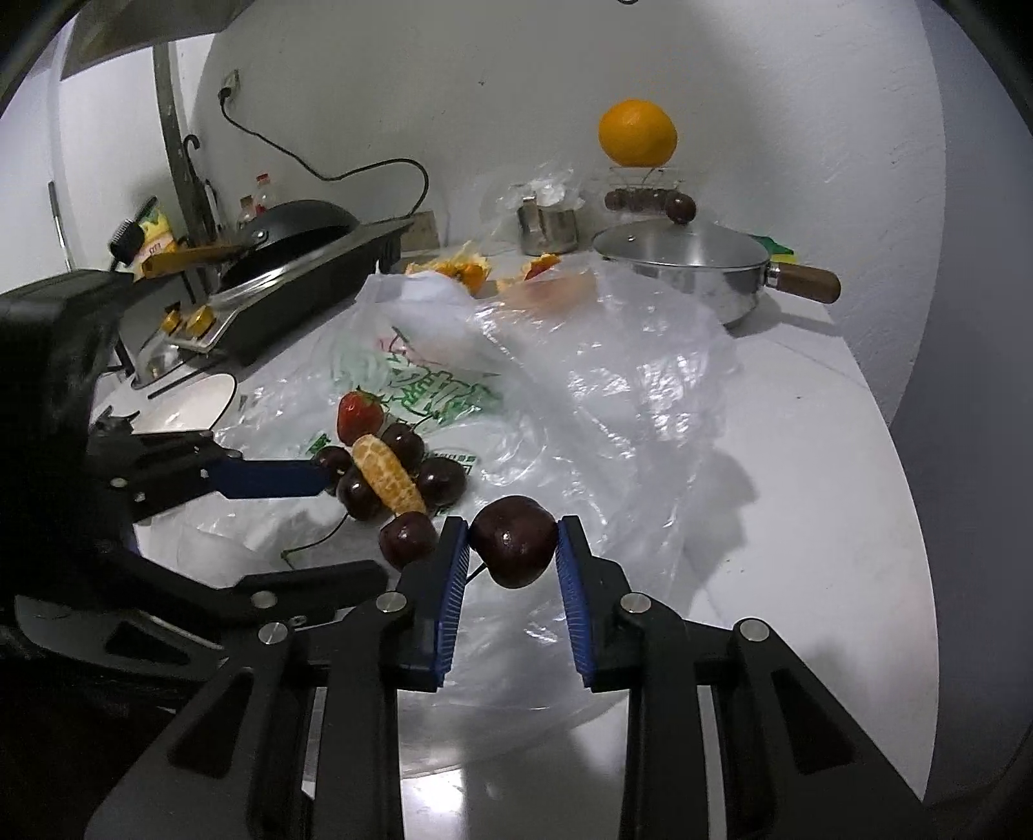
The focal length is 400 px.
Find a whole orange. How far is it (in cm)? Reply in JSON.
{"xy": [638, 132], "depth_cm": 34.0}
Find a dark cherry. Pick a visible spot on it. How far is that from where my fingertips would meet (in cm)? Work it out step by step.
Where the fingertips would meet: at (514, 532), depth ≈ 12.9 cm
Dark cherry: at (514, 548), depth ≈ 11.0 cm
Forward = object depth − fingertip depth = 11.0 − 12.9 = -1.9 cm
Right of the fingertips ≈ 0.0 cm
Down from the fingertips ≈ -0.1 cm
Total distance = √(forward² + right² + down²) = √((-1.9)² + 0.0² + (-0.1)²) = 1.9 cm
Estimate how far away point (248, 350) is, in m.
0.422
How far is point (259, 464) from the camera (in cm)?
15.7
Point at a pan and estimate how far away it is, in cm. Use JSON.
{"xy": [287, 254], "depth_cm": 49.7}
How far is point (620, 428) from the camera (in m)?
0.153
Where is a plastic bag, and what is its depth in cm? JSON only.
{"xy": [581, 388], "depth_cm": 16.6}
